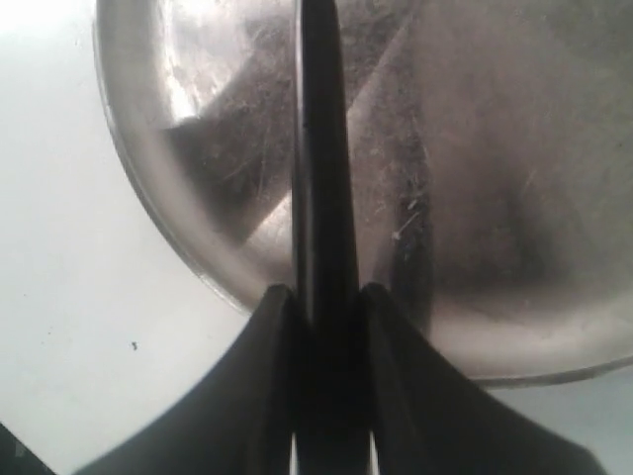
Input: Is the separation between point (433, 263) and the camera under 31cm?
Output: Yes
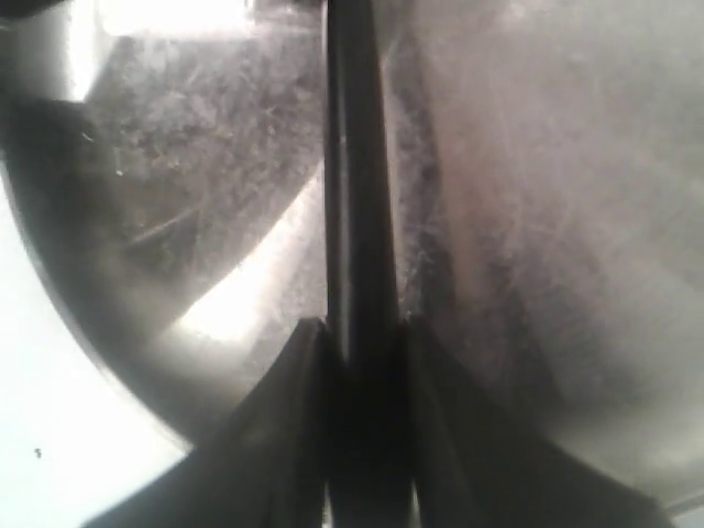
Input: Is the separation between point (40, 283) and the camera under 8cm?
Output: No
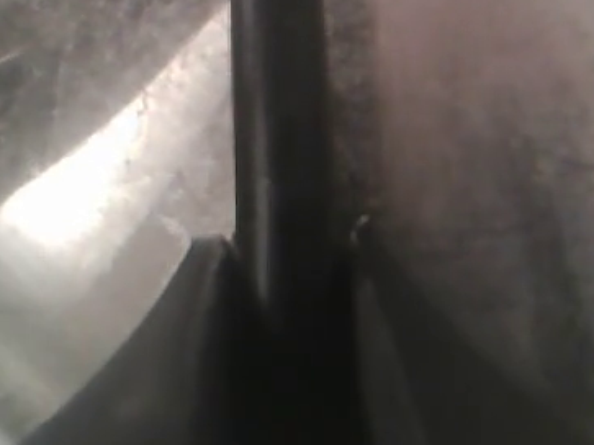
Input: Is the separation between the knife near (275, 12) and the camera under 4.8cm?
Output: No
